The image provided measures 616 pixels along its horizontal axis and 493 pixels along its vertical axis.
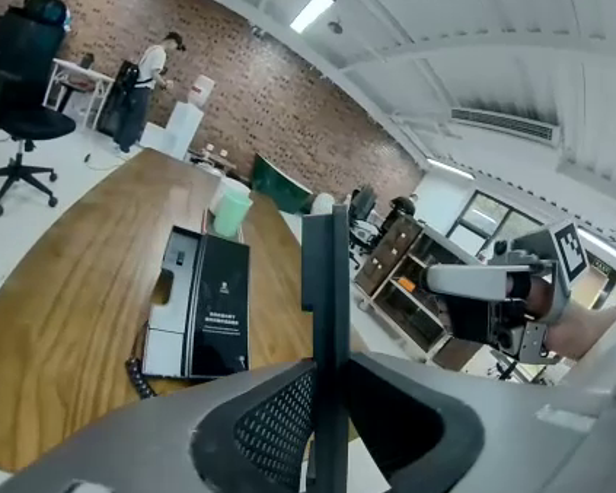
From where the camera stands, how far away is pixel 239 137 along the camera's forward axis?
323.9 centimetres

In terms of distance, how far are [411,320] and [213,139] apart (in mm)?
3665

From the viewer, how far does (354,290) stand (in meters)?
2.211

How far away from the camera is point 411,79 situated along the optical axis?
2438mm

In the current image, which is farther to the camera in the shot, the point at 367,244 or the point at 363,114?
the point at 363,114

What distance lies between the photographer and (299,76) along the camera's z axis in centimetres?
302.1

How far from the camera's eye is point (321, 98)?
332.1 cm

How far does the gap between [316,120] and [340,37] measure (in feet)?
4.602

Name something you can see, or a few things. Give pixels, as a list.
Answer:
- coiled cord (136, 377)

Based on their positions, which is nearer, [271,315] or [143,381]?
[143,381]

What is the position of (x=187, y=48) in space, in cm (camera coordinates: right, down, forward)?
(-177.5, -277.6, 226.4)

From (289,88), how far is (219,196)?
11.597 ft

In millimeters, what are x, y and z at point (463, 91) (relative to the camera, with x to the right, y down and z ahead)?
(1893, -1904, 1963)

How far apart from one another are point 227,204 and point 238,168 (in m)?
3.415

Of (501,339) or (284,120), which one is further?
(284,120)

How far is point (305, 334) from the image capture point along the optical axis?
37.8 cm

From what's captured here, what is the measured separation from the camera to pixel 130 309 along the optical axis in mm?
233

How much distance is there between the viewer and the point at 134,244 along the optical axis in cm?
32.3
